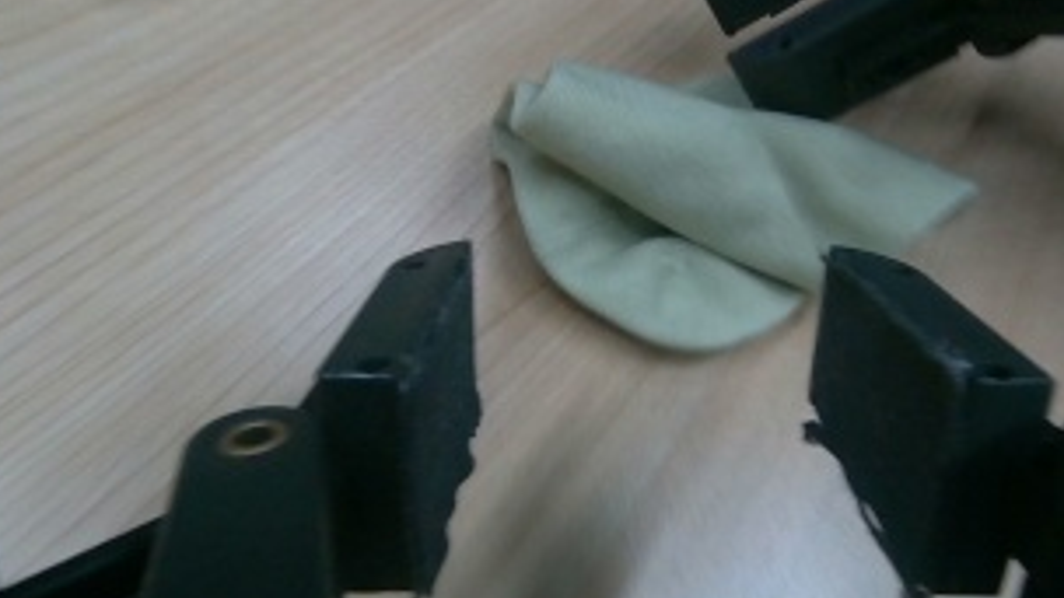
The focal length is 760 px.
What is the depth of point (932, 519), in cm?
7.4
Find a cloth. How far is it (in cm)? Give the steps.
Pixel: (687, 197)
Edge pixels: (678, 346), (748, 108)
Size in the image = √((748 − 678)² + (346 − 108)²) = 248 px
Physical size ≈ 5.0 cm
Depth = focal length × physical size ÷ size in the image = 760 × 5.0 ÷ 248 = 15.3 cm
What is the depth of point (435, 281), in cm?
8.8
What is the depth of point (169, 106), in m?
0.156
